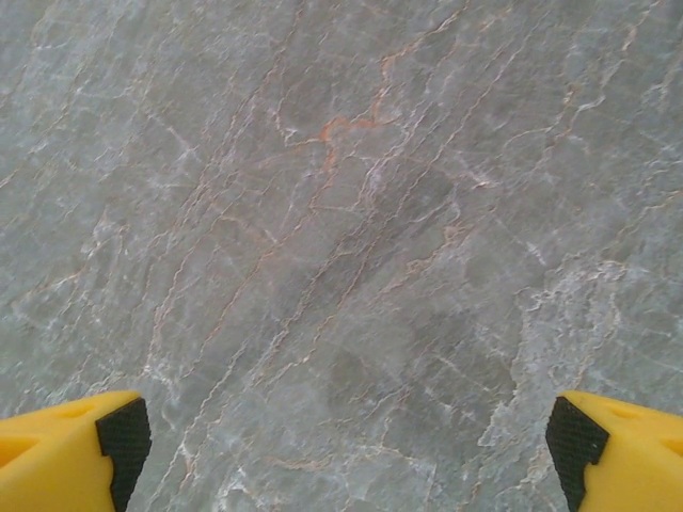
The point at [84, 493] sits 72 millimetres from the camera.
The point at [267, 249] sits 213 millimetres from the camera.
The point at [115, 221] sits 238 millimetres from the camera.
